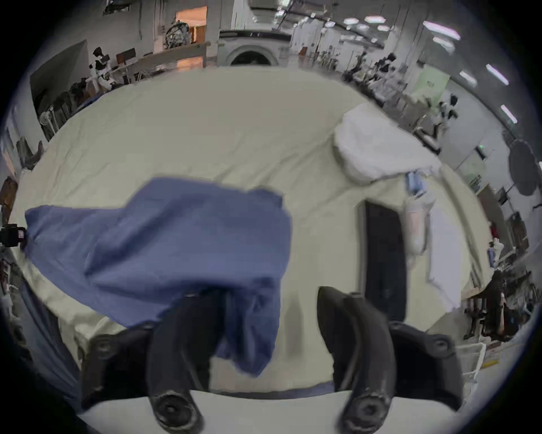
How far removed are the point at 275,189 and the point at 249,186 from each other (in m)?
0.032

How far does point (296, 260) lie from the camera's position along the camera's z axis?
159 mm

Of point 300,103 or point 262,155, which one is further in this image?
point 300,103

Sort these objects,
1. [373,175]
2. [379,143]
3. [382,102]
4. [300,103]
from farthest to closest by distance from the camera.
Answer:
[382,102]
[300,103]
[379,143]
[373,175]

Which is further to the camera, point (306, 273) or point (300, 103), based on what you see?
point (300, 103)

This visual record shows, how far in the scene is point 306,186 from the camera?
8.09 inches

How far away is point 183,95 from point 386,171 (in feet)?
1.741

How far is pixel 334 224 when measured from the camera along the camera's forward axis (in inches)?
7.28

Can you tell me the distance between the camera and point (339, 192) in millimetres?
210

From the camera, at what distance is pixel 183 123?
0.828 ft

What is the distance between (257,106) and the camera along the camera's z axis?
1.000 feet

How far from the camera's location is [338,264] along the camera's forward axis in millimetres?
161

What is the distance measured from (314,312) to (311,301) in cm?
1.1

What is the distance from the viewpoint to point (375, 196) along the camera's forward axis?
220mm

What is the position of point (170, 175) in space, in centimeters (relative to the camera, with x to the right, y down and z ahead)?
(-14.1, -5.8, 19.3)

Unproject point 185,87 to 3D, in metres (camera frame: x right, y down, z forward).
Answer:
(-0.279, -0.423, 0.360)

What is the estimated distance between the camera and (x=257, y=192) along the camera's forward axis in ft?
0.635

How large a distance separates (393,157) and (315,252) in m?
0.281

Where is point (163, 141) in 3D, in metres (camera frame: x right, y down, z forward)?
(-0.191, -0.134, 0.224)

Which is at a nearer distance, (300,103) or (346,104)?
(300,103)

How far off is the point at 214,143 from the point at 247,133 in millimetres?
60

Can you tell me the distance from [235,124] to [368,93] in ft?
13.759

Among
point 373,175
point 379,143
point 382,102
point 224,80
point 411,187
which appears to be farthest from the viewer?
point 382,102
